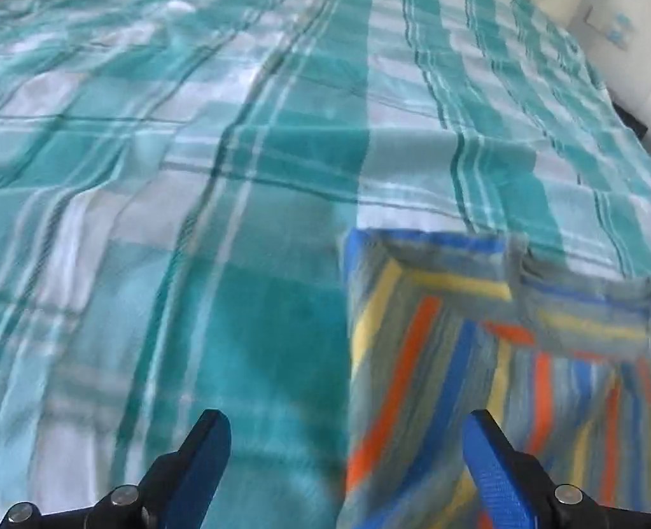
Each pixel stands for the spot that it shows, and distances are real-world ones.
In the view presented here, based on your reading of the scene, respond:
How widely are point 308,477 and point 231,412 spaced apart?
3.9 cm

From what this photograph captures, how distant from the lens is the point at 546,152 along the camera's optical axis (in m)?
0.370

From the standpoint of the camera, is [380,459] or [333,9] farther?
[333,9]

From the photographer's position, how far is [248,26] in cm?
44.8

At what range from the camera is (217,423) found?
9.9 centimetres

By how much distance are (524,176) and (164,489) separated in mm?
347

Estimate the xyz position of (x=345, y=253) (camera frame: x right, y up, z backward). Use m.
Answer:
(0.011, 0.006, -0.210)

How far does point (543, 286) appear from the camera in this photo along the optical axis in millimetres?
231

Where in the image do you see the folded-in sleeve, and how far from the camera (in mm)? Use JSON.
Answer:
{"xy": [478, 374], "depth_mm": 177}

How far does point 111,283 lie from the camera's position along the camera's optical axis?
16.2 centimetres

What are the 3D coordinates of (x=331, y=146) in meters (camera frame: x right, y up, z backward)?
(0.004, 0.081, -0.260)

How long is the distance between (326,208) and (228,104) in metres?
0.128

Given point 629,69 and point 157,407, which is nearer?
point 157,407

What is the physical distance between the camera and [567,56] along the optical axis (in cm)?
96.0

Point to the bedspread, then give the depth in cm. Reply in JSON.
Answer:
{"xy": [96, 246], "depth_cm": 16.8}

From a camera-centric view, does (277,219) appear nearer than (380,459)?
No

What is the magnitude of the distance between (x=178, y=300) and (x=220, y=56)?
0.975ft

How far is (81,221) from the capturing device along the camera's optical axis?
0.171 meters

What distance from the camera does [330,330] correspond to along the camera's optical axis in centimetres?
17.8
